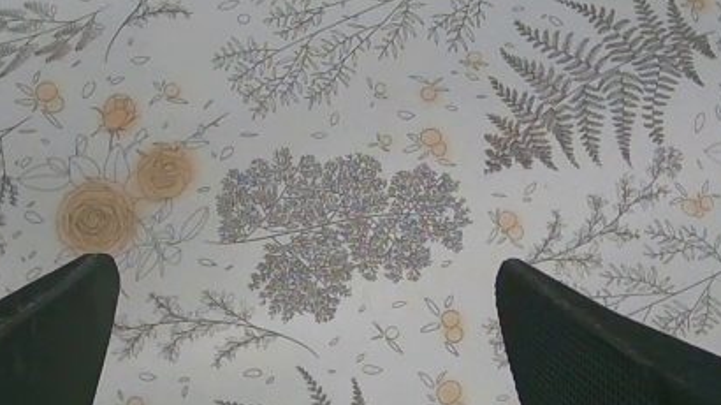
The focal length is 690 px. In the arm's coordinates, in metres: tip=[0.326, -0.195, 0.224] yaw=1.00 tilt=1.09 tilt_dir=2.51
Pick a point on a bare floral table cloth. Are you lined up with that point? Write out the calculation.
Bare floral table cloth: at (315, 41)
Spot straight below the gripper: (257, 309)
Offset right in the image ≈ 0.027 m
Offset up in the image ≈ 0.141 m
Image right, in the arm's axes = (cos(yaw), sin(yaw)) = (cos(1.00), sin(1.00)) = (0.540, 0.841)
Image up, in the arm's axes = (-sin(yaw), cos(yaw)) = (-0.841, 0.540)
Move = offset right × image right + offset up × image up = 0.027 × (0.540, 0.841) + 0.141 × (-0.841, 0.540) = (-0.104, 0.099) m
New position = tip + move = (0.326, -0.195) + (-0.104, 0.099) = (0.222, -0.096) m
Length of the move = √((-0.104)² + 0.099²) = 0.144 m
Lined up (within 0.02 m)? 0.144 ≥ 0.02, so no
